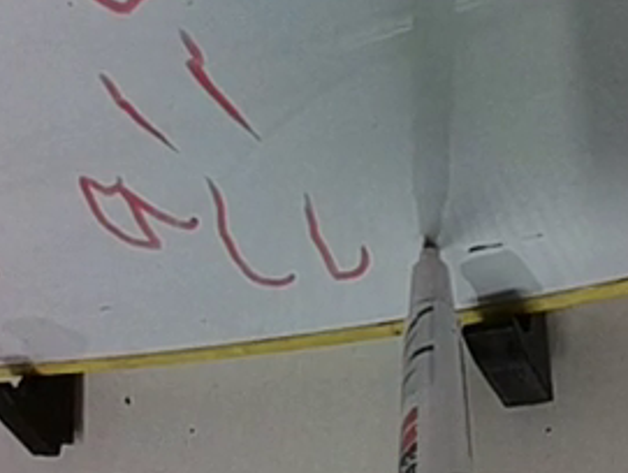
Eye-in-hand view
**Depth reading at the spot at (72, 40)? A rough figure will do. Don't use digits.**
One hundred thirty-seven millimetres.

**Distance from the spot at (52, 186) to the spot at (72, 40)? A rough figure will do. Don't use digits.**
Forty-five millimetres.

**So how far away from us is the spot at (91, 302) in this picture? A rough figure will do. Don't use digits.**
Two hundred nine millimetres.

